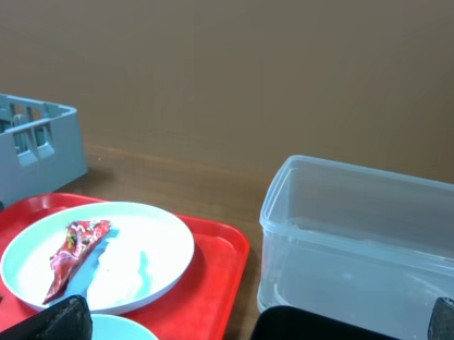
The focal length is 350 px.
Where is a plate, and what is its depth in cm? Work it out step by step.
Position in the image: (134, 267)
Edge pixels: (2, 257), (191, 257)
Size in pixels = 191 - 2 = 189 px
Real size ≈ 18.0 cm
Distance from the camera = focal length · real size / size in pixels = 350 · 18.0 / 189 = 33.3 cm
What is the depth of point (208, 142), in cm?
63.7
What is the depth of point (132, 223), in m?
0.433
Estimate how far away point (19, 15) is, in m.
0.608
